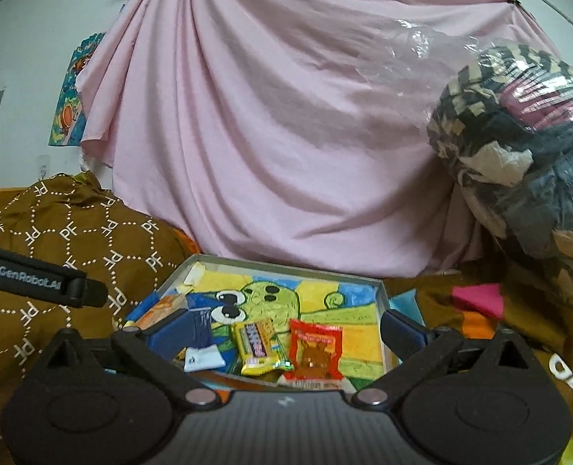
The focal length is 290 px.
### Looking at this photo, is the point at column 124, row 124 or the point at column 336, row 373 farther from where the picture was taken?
the point at column 124, row 124

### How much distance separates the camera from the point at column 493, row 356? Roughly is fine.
0.06 m

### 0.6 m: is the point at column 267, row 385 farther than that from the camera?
no

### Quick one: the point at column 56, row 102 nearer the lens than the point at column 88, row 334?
no

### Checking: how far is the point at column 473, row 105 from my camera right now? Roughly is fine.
0.33 m

